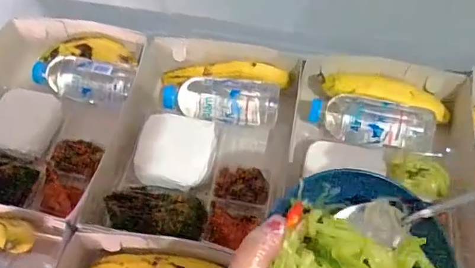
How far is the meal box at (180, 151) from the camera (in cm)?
57.5
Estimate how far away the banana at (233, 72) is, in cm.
61.9
